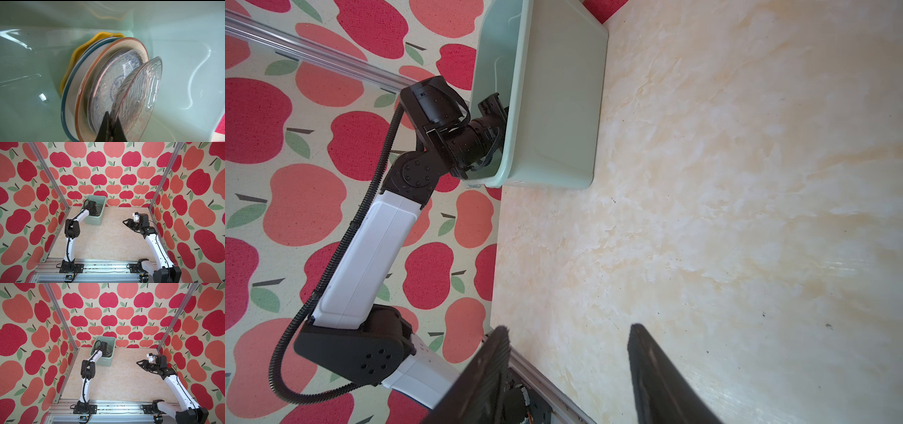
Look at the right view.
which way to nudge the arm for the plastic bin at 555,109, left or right Left!
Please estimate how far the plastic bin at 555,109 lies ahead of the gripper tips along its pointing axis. Estimated 35.1 centimetres.
